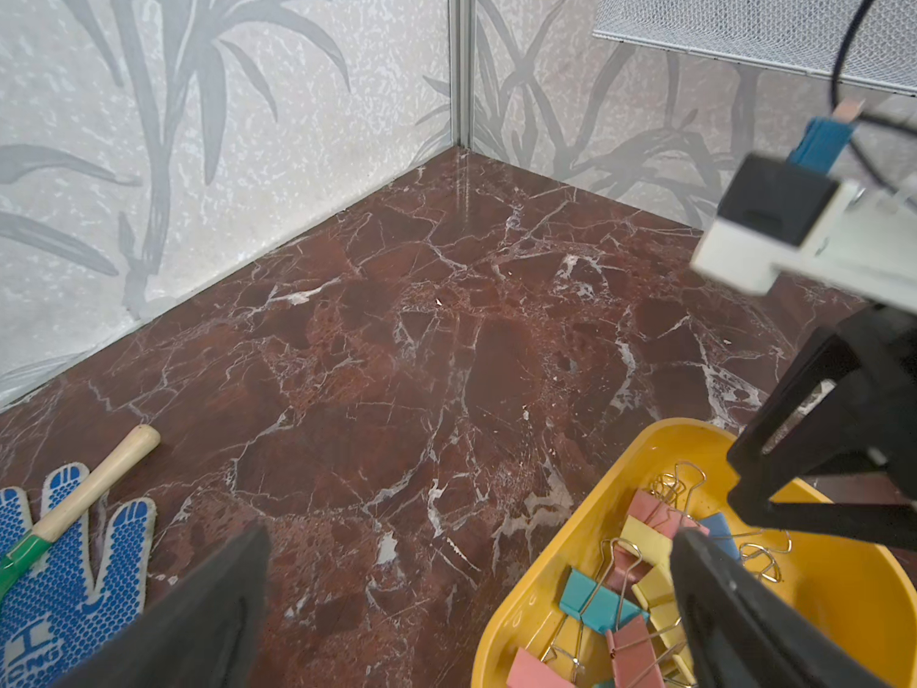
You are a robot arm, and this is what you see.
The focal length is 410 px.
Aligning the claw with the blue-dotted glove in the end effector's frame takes 10.4 inches left and 7.7 inches down.
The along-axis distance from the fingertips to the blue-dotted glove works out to 3.8 inches.
